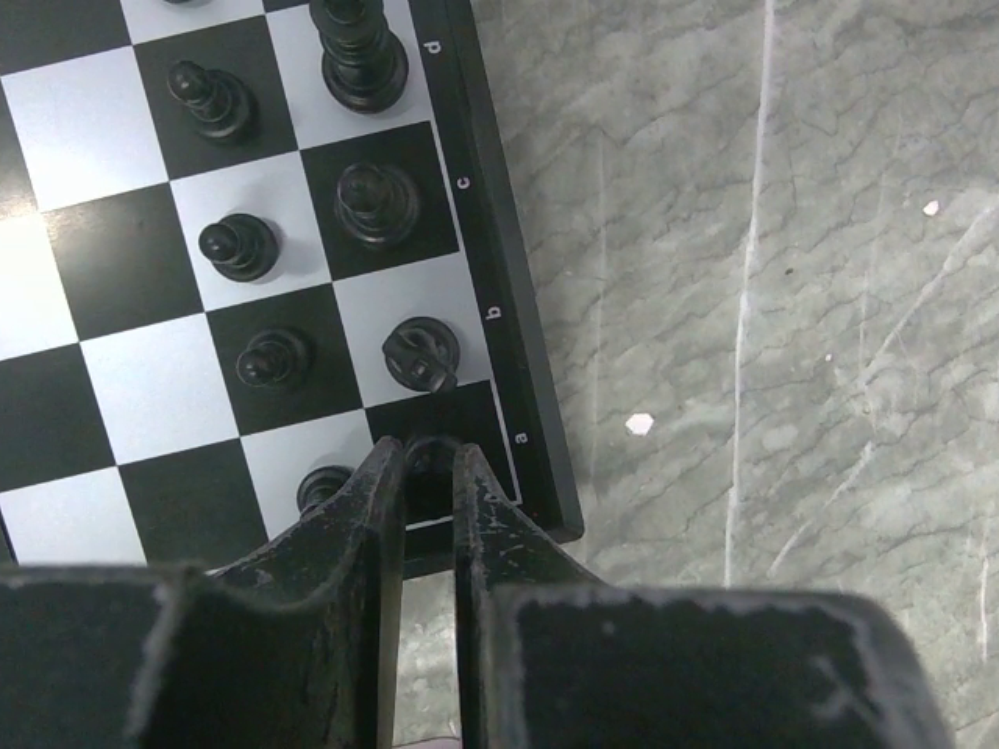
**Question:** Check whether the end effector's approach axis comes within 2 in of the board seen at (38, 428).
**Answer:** Nope.

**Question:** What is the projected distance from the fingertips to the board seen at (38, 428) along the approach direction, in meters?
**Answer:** 0.013

